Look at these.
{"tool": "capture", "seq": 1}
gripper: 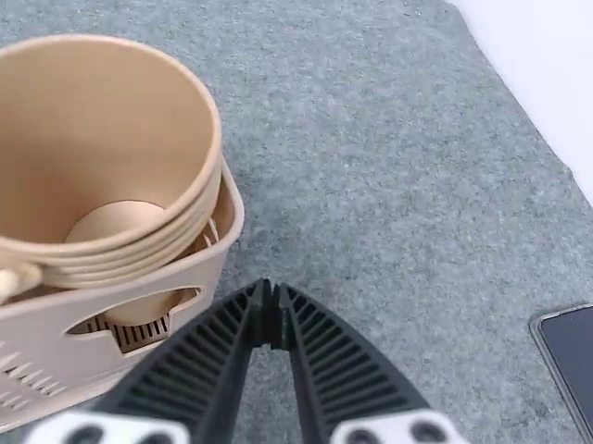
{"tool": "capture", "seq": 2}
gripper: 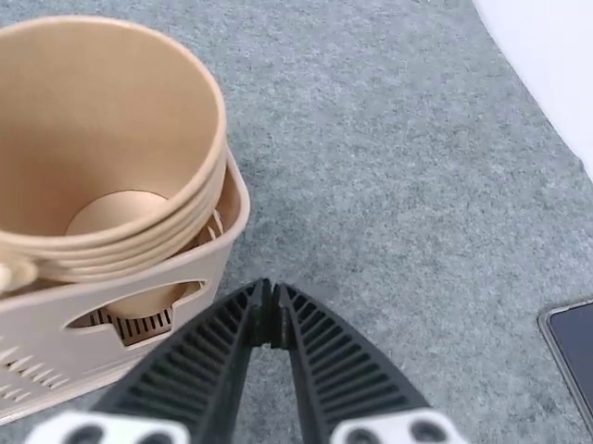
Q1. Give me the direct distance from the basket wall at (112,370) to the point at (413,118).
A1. 33.1 centimeters

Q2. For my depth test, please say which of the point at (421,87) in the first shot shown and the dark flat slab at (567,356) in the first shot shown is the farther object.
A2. The point at (421,87) in the first shot shown

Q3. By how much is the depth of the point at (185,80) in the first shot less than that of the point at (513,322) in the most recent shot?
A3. 19.0 centimeters

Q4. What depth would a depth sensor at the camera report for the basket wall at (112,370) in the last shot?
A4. 21.9 centimeters

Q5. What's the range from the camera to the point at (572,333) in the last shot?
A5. 33.1 centimeters

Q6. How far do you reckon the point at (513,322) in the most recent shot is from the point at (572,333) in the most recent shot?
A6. 5.0 centimeters

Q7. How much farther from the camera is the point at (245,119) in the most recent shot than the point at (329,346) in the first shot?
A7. 25.8 centimeters

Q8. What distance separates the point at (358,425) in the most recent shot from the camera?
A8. 7.7 centimeters

